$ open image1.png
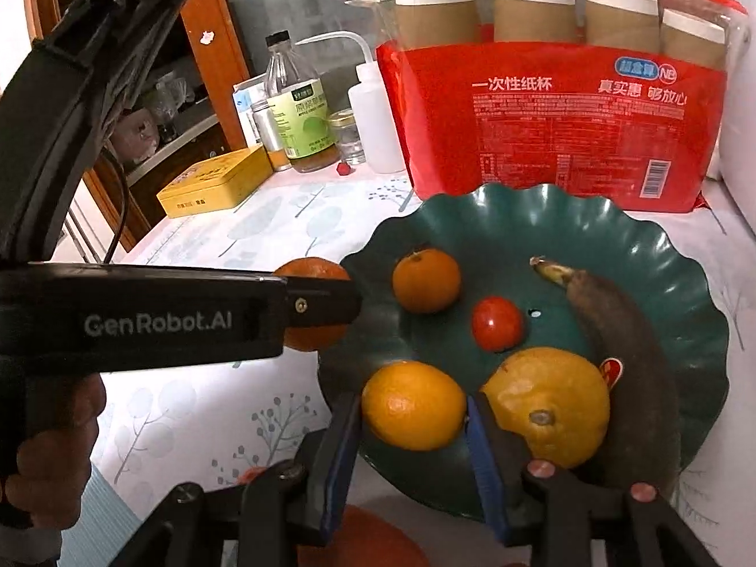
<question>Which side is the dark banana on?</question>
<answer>Right</answer>
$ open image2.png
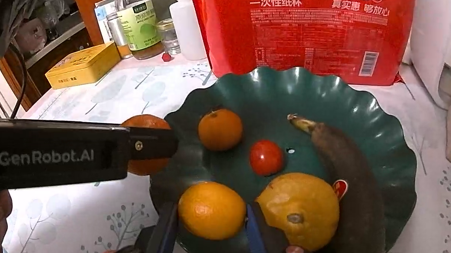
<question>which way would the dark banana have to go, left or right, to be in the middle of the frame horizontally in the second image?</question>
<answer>Left</answer>
